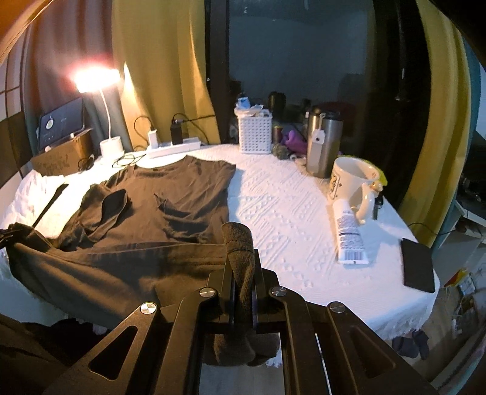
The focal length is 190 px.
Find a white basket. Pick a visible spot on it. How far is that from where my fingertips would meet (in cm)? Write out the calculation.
Where the fingertips would meet: at (242, 259), depth: about 12.9 cm
White basket: at (255, 129), depth: about 50.4 cm
Ahead = object depth - fingertip depth = 50.4 - 12.9 = 37.5 cm
Right of the fingertips: about 4.1 cm
Down from the fingertips: about -26.3 cm
Straight-line distance = sqrt(ahead^2 + right^2 + down^2) = sqrt(37.5^2 + 4.1^2 + (-26.3)^2) = 46.0 cm
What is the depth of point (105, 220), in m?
0.311
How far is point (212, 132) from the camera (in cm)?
60.3
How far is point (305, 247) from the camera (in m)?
0.266
